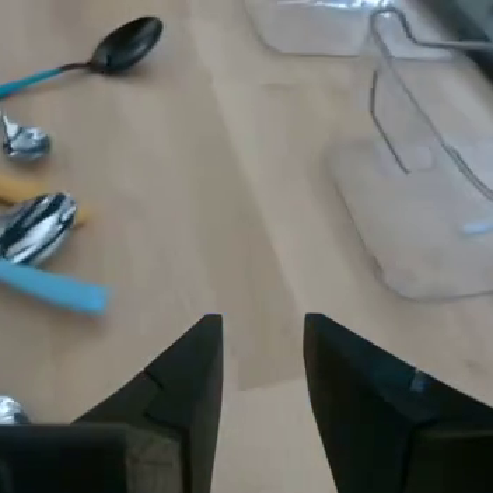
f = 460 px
Prompt: Is the pointing axis of your fingers within 0.05 metres of the light-blue handle seen at 83,297? True or false?
Response: False.

Prompt: how far forward along the gripper's pointing direction is the light-blue handle seen at 83,297 relative to the finger tips
I need it in meters. Round it.
Response: 0.12

